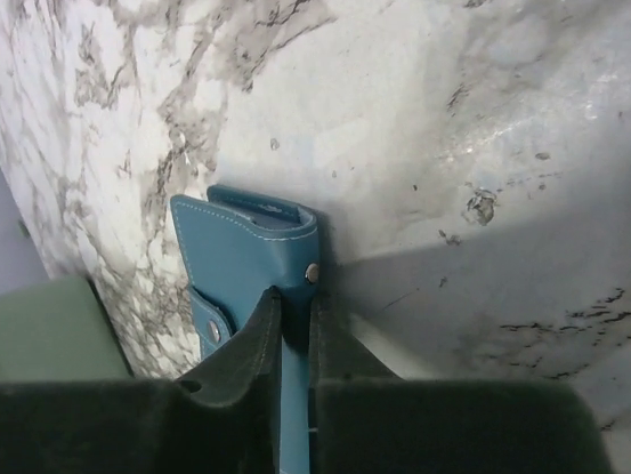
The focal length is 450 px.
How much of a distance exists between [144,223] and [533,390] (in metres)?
0.263

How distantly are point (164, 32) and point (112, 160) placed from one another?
0.117 meters

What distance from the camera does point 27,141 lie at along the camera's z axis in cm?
42.2

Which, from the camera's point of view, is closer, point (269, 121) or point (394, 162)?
point (394, 162)

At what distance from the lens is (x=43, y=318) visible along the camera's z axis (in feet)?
1.261

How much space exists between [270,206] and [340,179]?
1.34 inches

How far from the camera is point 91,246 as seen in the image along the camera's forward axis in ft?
1.234

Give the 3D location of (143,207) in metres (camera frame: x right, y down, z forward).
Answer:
(-0.099, -0.017, 0.259)

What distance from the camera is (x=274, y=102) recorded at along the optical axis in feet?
0.473

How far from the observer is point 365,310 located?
0.145 metres

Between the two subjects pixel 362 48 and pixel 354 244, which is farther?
pixel 354 244

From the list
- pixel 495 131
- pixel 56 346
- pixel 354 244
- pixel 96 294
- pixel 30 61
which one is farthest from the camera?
pixel 96 294

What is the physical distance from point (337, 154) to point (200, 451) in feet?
0.329

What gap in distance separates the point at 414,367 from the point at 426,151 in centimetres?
6.8

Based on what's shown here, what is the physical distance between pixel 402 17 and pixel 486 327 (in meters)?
0.078

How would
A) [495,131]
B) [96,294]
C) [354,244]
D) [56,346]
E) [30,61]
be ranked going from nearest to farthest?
[495,131], [354,244], [30,61], [56,346], [96,294]

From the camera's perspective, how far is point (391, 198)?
122 millimetres

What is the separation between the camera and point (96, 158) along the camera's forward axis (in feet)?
0.955

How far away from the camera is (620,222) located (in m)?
0.083

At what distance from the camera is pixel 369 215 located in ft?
0.427

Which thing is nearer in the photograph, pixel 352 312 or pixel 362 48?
pixel 362 48

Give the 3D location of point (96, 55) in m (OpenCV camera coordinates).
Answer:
(-0.115, -0.095, 0.235)

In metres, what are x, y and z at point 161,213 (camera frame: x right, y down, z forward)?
(-0.083, -0.013, 0.242)
